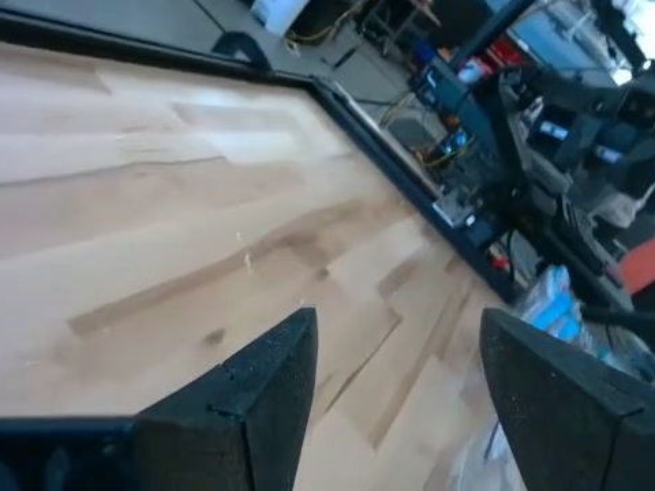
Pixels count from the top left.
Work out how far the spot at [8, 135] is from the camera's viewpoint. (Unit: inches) It's about 11.4 inches away.
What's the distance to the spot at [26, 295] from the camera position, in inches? Roughly 9.0 inches from the viewpoint.
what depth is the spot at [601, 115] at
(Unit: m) I'd estimate 0.502 meters.
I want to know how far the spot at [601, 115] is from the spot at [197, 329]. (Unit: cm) roughly 50.8 centimeters
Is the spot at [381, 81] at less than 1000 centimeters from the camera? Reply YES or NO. YES.
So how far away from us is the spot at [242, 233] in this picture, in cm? Maybe 36.9 centimeters.
